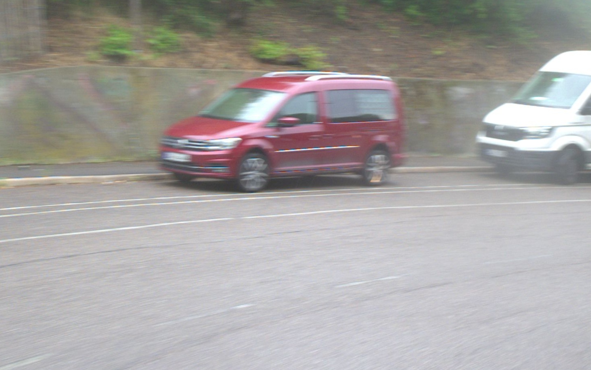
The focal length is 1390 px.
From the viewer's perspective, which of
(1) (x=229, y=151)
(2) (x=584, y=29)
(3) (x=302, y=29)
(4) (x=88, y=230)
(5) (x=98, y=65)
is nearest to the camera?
(4) (x=88, y=230)

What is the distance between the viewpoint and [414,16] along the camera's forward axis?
1275 inches

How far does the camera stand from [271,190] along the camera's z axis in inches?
872

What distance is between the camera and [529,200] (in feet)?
76.2

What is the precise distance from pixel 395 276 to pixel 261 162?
8.19m

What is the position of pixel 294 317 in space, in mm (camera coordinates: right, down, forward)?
(-12, 1034, 10952)

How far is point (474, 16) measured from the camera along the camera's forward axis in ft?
109

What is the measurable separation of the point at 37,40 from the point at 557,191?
9631 mm

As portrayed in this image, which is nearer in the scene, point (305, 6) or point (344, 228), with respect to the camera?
point (344, 228)

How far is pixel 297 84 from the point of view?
22969 mm

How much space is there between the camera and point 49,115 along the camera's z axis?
24.1 metres

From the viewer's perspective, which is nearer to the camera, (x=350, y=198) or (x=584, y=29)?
(x=350, y=198)

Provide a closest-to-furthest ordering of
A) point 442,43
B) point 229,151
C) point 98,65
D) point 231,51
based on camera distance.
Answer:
point 229,151 → point 98,65 → point 231,51 → point 442,43

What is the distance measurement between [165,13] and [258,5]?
2243mm

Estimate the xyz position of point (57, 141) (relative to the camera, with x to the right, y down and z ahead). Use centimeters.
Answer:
(-414, -75, 2414)

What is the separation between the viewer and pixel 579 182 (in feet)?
85.8

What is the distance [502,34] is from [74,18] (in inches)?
439

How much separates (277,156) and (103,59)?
199 inches

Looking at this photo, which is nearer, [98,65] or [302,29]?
[98,65]

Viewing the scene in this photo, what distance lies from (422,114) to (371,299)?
18.0 metres

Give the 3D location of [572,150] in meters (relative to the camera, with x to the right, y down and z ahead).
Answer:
(5.20, -0.65, 26.19)

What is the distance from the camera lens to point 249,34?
28.6m

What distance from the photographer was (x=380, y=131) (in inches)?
932
